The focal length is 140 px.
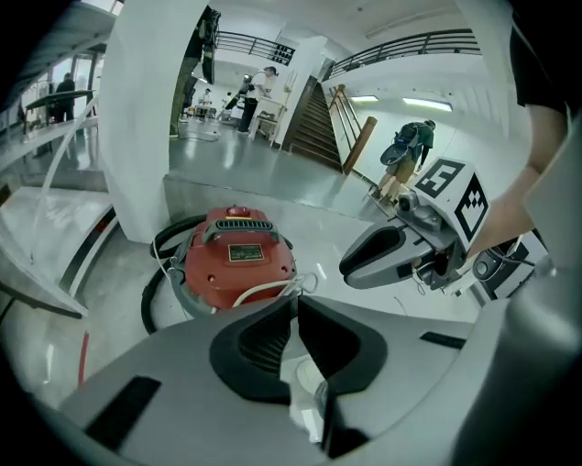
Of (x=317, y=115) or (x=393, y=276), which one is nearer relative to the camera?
(x=393, y=276)

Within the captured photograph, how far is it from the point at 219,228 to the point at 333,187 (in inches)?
56.20

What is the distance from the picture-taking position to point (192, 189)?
587 mm

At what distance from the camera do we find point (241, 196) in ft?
2.265

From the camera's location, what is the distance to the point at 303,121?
256.2cm

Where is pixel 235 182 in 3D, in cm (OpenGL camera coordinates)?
(-31.9, 29.0, -73.0)

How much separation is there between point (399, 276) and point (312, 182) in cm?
127.0

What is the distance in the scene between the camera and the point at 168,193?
560 mm

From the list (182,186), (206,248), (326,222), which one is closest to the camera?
(206,248)

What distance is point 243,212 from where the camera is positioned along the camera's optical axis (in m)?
0.334

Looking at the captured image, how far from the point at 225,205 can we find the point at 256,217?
0.448m

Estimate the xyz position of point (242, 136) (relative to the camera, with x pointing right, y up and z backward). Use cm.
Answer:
(-83.9, 166.9, -202.4)

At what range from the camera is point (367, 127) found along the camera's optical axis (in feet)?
6.882

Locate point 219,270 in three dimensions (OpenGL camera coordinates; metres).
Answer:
(-0.111, -0.058, -0.198)

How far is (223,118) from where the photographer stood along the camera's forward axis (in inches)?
130.07

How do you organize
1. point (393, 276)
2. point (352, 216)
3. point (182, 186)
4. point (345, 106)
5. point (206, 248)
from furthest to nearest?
point (345, 106), point (352, 216), point (182, 186), point (206, 248), point (393, 276)

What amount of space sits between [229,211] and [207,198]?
44.3 centimetres

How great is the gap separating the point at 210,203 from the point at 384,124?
4717mm

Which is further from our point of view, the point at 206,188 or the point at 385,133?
the point at 385,133

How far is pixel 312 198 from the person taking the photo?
960mm

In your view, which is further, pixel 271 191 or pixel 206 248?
pixel 271 191

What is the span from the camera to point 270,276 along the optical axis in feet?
0.734

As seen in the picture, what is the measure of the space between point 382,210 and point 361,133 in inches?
71.48
